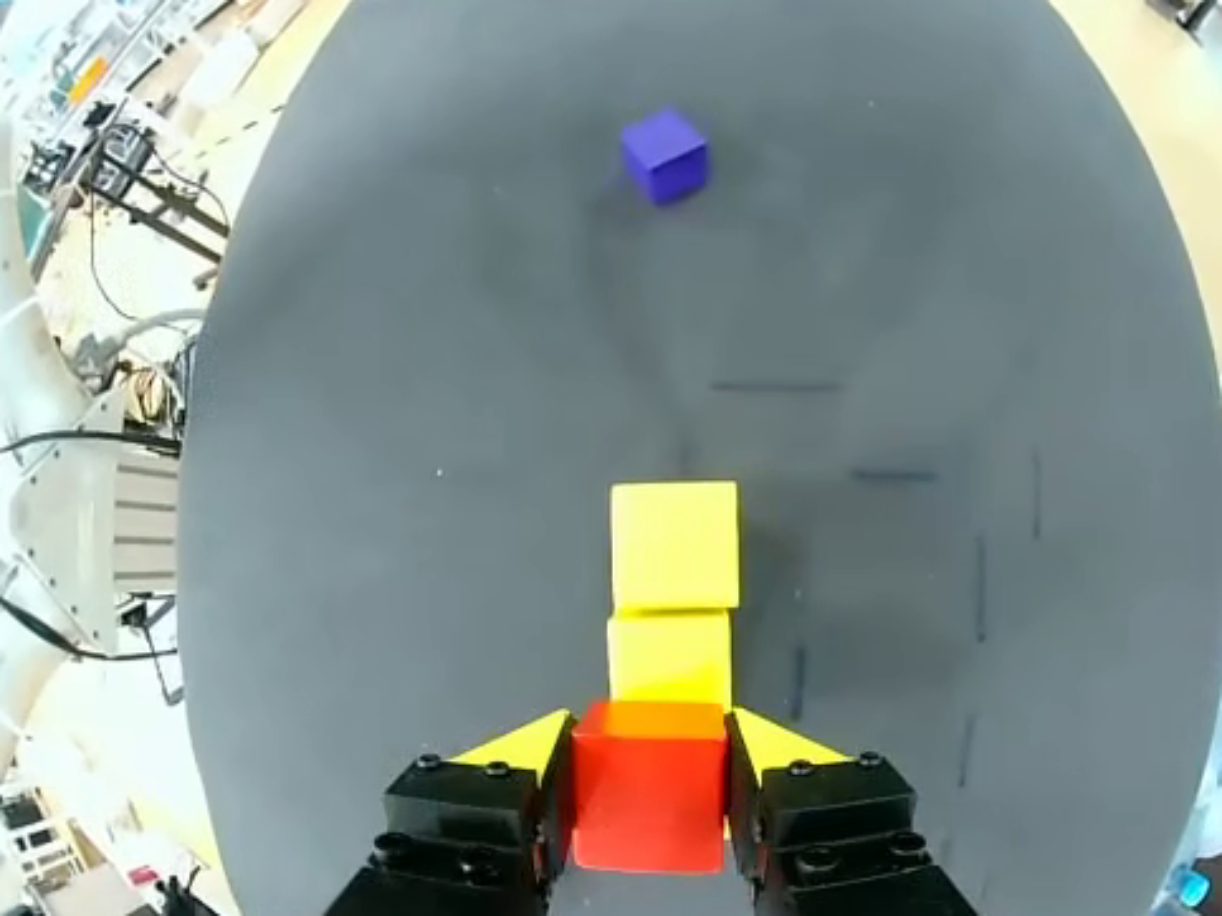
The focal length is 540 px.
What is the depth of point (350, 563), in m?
0.228
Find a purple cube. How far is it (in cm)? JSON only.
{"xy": [666, 150], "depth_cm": 19.2}
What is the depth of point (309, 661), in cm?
22.9
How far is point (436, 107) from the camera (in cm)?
23.6
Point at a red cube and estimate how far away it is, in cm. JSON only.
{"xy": [648, 757], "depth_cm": 9.2}
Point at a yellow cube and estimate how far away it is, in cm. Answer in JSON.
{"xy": [671, 527], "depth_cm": 12.4}
